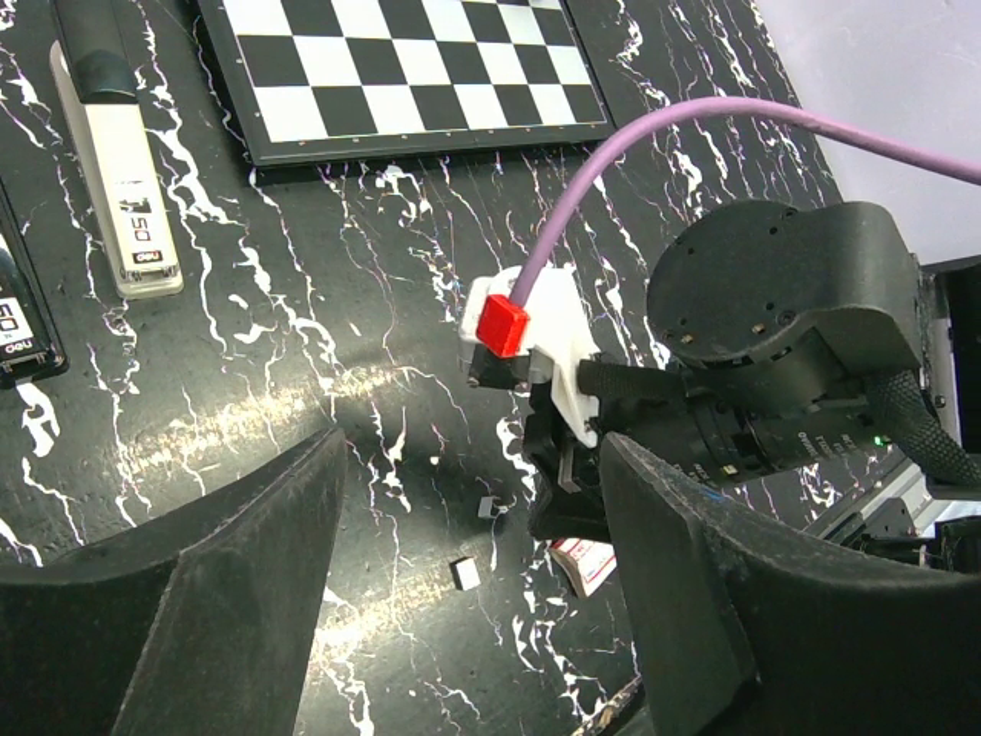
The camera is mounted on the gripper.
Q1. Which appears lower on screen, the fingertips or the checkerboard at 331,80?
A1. The fingertips.

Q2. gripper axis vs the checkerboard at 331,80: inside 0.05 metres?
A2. No.

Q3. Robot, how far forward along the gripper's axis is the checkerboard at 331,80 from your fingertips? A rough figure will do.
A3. 0.31 metres.

